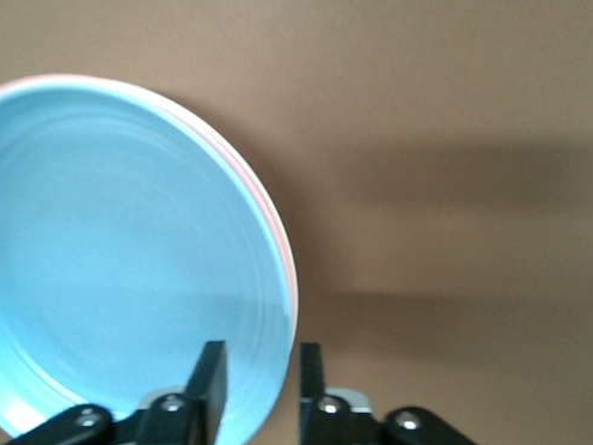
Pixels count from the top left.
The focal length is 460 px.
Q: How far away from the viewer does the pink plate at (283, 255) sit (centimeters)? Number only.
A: 19.3
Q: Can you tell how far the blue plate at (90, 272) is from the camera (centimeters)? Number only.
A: 23.4
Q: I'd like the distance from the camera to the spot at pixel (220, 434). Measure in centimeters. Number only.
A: 21.2
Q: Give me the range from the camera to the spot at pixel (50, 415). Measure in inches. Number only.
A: 9.3
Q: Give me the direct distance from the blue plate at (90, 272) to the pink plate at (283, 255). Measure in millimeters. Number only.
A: 108
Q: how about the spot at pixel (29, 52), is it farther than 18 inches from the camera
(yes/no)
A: No
